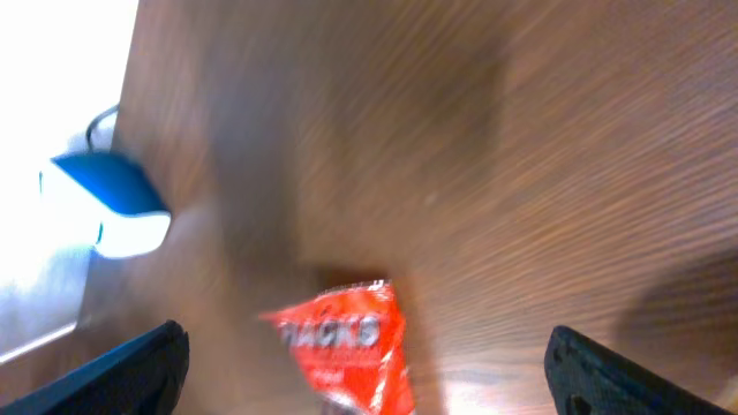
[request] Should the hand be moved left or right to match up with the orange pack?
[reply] left
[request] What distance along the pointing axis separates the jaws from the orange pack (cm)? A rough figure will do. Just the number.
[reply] 13
